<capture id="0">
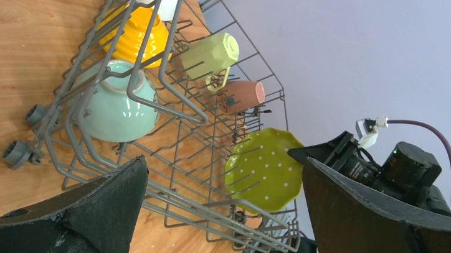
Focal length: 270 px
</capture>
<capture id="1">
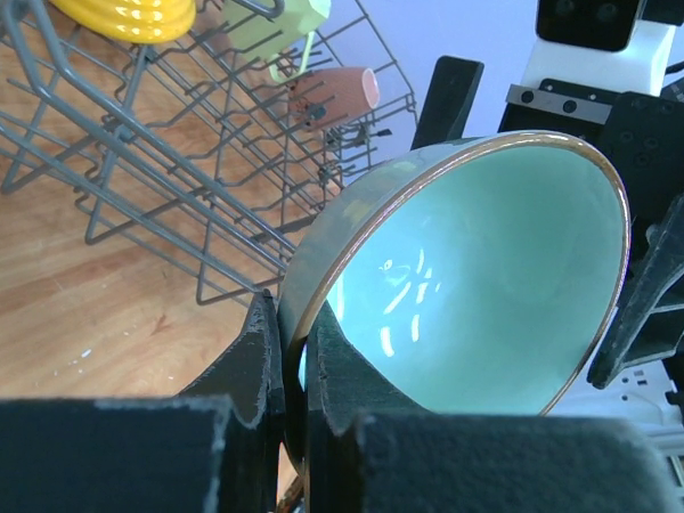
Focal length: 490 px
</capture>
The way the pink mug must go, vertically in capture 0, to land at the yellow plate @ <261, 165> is down.
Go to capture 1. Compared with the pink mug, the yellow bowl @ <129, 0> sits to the left in the photo.
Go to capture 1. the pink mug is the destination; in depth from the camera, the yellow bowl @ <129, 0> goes farther
